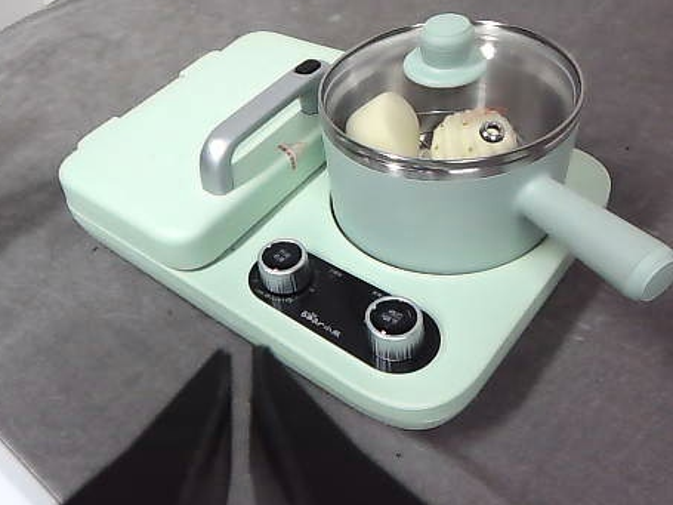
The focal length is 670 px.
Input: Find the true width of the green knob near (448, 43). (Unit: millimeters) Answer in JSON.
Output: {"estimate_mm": 39}
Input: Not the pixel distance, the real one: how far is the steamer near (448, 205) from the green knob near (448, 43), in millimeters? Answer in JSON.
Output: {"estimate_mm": 94}
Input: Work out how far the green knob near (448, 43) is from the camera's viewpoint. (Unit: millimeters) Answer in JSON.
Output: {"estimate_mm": 389}
